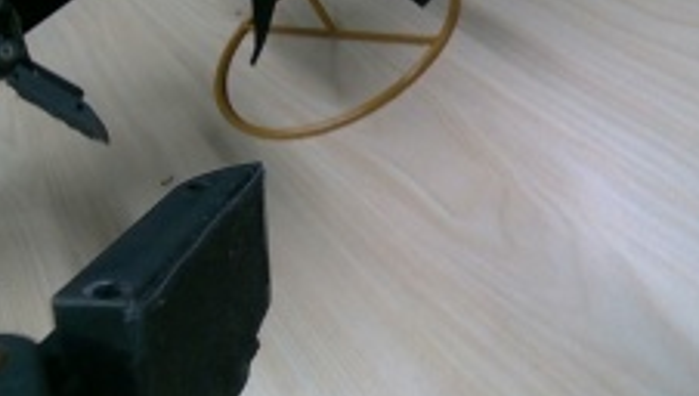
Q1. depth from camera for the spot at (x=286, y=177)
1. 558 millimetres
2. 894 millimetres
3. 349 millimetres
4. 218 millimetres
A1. 3

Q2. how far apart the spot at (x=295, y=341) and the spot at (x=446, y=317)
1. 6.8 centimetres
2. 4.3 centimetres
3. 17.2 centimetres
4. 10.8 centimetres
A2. 1

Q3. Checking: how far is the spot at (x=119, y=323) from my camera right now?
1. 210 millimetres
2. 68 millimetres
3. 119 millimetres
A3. 2

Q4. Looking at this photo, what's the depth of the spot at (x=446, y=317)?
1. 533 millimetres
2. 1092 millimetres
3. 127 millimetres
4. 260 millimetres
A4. 4

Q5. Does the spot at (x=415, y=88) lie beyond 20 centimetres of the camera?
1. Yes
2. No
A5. 1

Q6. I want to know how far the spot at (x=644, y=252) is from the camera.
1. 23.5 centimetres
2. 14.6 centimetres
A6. 1

